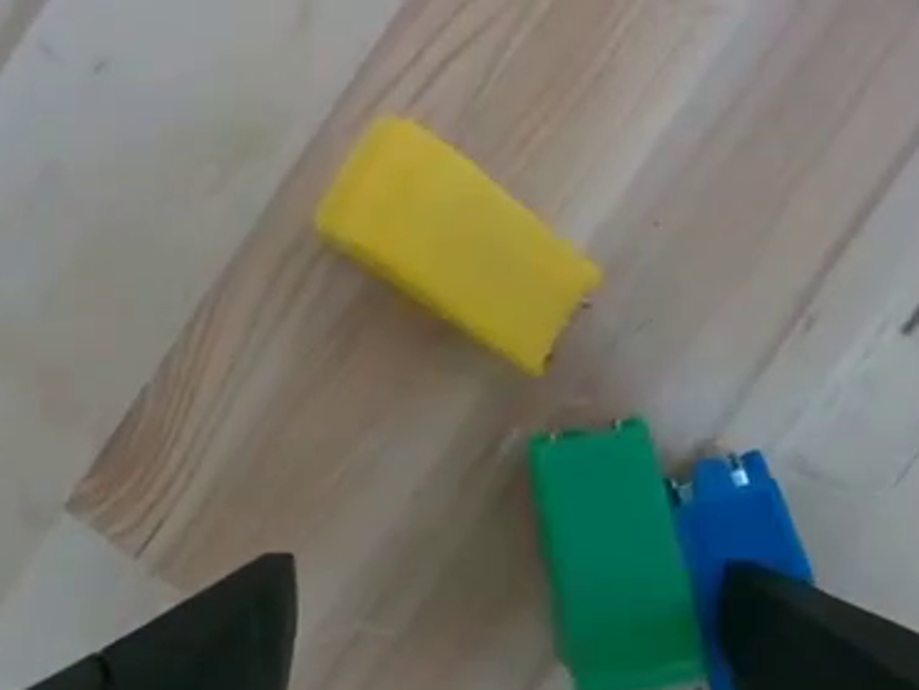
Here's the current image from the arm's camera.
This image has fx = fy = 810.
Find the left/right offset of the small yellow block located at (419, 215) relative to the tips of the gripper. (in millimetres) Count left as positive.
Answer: 12
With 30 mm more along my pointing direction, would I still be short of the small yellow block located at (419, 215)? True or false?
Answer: false
